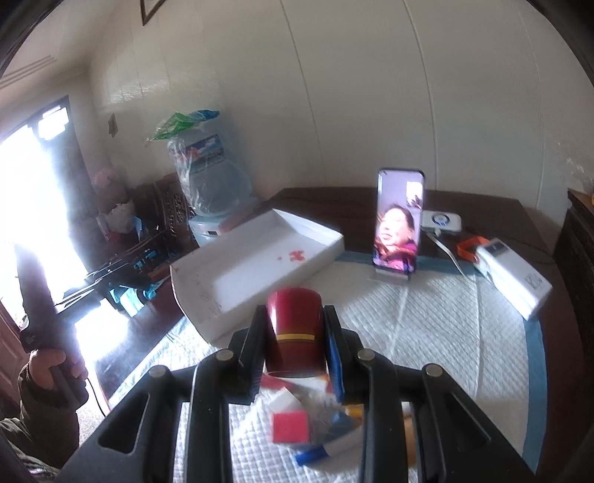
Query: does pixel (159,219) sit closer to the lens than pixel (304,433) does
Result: No.
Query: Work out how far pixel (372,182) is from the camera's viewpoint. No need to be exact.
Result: 28 inches.
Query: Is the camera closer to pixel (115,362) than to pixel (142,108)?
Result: Yes.
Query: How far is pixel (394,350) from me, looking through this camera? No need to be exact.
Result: 10 inches.
